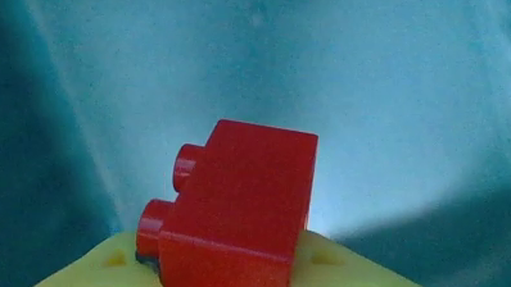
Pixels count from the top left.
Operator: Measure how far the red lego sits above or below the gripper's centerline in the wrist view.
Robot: up by 0.021 m
